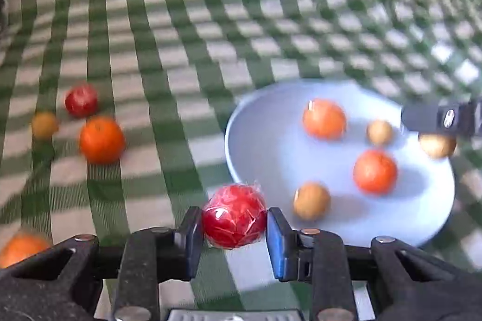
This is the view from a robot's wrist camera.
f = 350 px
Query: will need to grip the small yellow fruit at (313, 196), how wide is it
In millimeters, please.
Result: 26 mm.
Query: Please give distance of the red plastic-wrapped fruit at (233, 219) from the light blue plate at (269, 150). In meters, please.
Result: 0.163 m.
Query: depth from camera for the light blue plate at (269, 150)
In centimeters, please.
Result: 29.8 cm.
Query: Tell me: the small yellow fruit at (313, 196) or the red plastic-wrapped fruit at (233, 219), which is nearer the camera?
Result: The red plastic-wrapped fruit.
